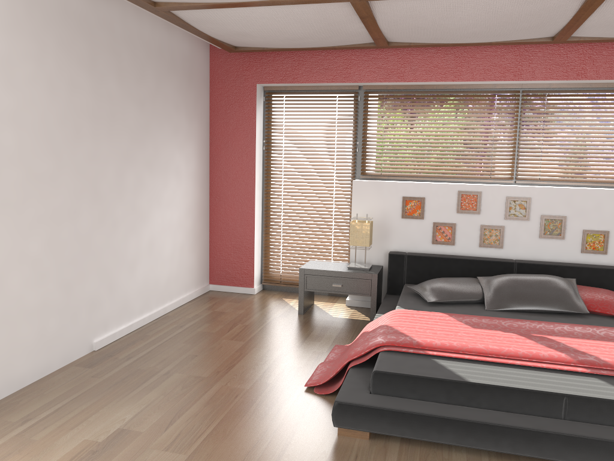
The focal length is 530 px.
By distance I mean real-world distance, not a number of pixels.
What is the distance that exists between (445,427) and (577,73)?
133 inches

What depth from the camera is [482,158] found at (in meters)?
4.91

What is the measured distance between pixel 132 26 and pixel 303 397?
296 centimetres

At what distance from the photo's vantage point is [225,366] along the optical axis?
11.6 ft

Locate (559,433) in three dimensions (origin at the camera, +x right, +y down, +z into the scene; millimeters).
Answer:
(1141, 916, 2400)

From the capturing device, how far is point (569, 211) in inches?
178

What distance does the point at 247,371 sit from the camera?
3.46m

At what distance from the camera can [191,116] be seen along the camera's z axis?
4.99 metres

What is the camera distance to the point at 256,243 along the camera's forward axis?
17.9ft

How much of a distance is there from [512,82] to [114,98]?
3335mm

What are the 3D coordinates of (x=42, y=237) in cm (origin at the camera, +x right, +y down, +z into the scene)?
(-161, 4, 322)

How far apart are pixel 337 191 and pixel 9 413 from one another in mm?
3381

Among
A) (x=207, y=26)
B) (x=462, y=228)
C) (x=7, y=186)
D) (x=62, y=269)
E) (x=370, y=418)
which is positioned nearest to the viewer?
(x=370, y=418)

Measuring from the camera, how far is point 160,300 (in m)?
4.63

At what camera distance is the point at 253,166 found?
5.30 metres

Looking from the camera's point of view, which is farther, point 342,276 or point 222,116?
point 222,116

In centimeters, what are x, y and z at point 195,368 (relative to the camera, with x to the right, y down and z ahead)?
(-73, 91, 349)

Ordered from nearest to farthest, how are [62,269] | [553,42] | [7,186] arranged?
[7,186], [62,269], [553,42]

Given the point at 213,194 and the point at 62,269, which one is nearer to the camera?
the point at 62,269

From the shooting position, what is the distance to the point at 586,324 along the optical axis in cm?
365

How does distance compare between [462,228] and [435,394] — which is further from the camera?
[462,228]

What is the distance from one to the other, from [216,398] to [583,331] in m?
2.32

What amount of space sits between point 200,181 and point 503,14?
309cm
